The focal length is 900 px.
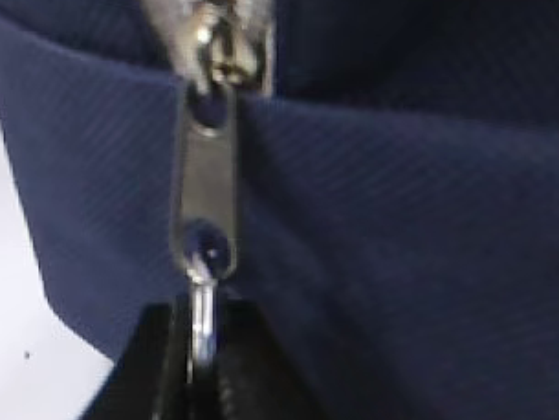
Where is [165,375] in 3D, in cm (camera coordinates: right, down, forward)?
(-1.2, 1.8, 9.6)

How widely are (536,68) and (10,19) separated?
0.063 m

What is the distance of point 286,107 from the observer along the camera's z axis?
9.5 cm

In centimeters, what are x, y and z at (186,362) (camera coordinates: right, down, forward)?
(-1.1, 1.8, 10.5)

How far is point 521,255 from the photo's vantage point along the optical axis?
0.311 ft

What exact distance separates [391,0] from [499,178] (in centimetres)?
2.1

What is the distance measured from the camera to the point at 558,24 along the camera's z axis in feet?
0.264

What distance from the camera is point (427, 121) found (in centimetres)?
9.0

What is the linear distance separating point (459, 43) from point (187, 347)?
4.7 centimetres

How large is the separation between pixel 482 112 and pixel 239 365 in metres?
0.037

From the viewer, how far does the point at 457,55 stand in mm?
86

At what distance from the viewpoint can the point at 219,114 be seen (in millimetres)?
99

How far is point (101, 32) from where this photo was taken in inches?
3.98

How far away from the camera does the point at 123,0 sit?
96 millimetres

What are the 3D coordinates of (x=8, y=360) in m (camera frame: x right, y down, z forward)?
(-0.062, 0.034, 0.203)

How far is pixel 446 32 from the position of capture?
0.277 feet
